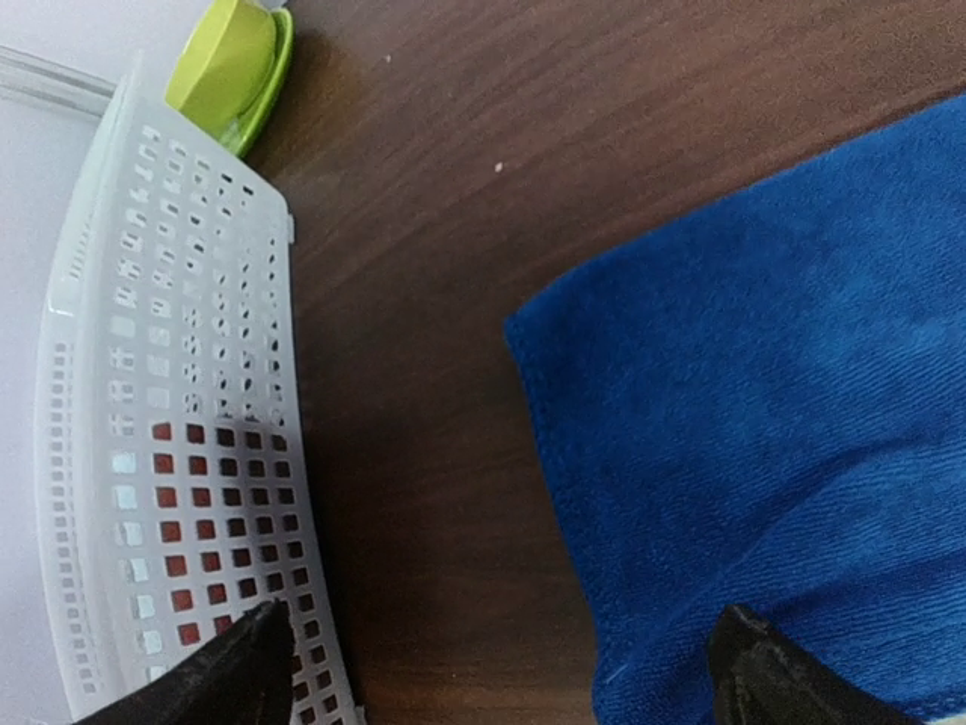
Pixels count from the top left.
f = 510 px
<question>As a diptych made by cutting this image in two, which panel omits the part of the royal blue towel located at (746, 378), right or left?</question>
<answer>left</answer>
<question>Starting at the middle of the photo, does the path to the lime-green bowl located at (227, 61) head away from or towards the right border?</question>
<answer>away from</answer>
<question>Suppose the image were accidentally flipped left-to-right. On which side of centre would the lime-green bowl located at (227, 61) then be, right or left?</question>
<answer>right</answer>
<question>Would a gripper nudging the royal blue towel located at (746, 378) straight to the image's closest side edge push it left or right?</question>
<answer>right</answer>
